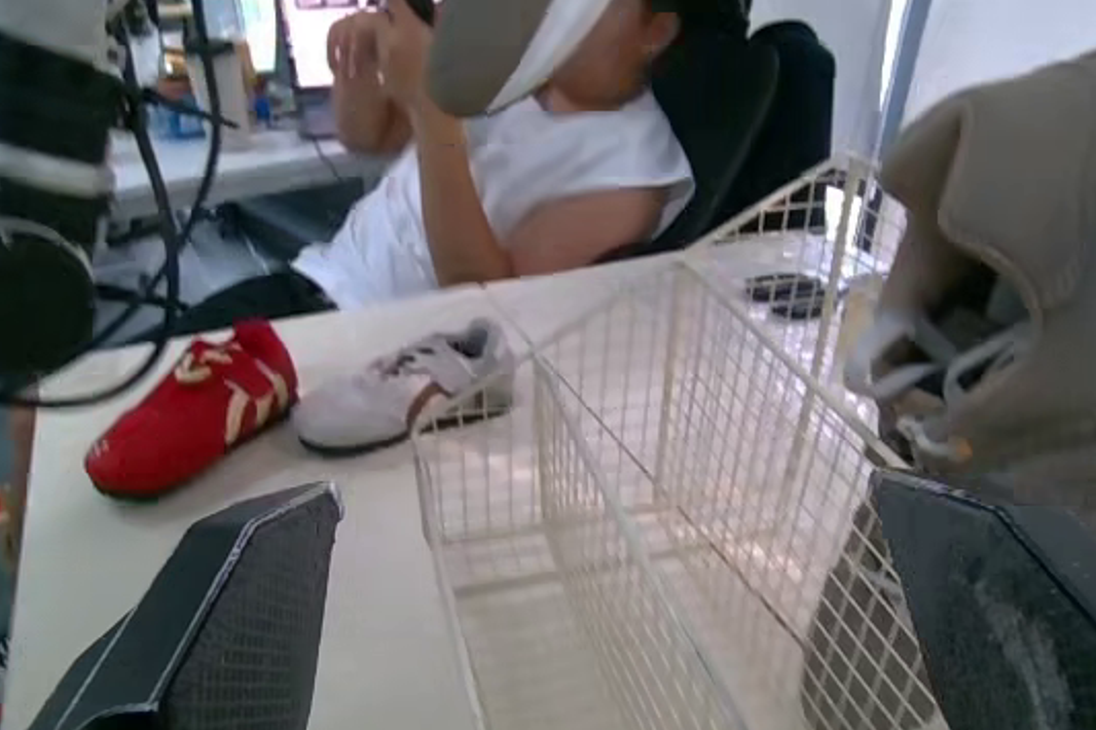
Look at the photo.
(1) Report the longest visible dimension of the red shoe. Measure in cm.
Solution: At full length, the red shoe measures close to 15.5 centimetres.
